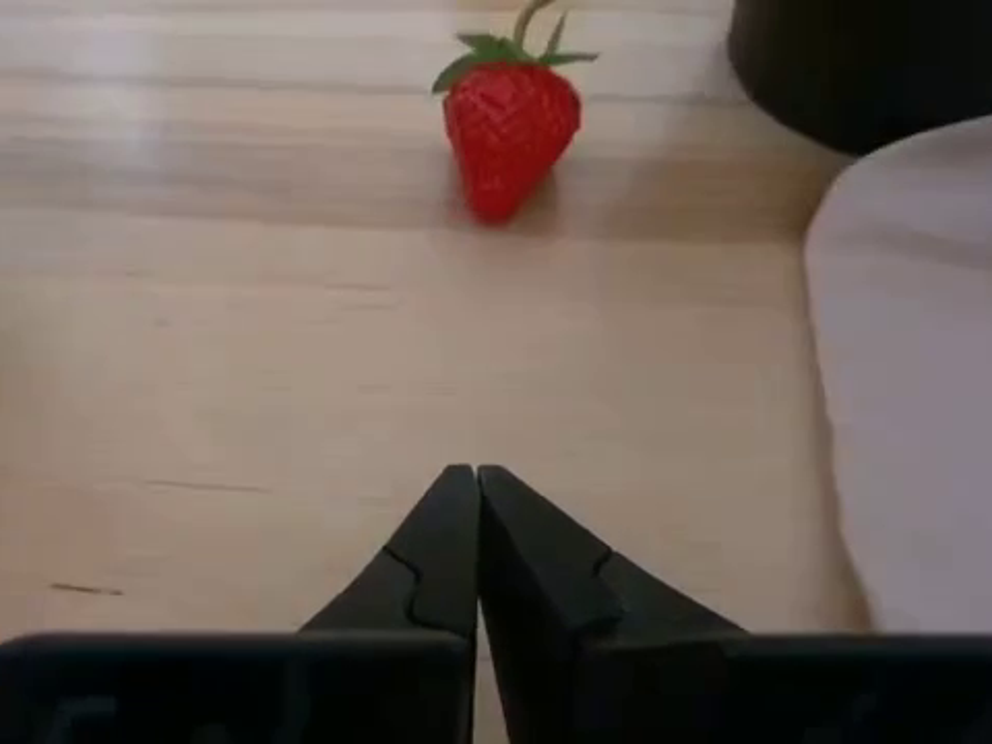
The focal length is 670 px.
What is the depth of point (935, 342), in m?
0.14
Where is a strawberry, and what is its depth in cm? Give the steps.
Position in the image: (513, 102)
Edge pixels: (455, 61), (565, 149)
Span in pixels = sqrt((565 - 455)^2 + (149 - 61)^2) = 141 px
Real span ≈ 3.3 cm
Depth = focal length * real span / span in pixels = 670 * 3.3 / 141 = 15.7 cm
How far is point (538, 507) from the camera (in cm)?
8.8
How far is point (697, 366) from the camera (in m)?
0.15
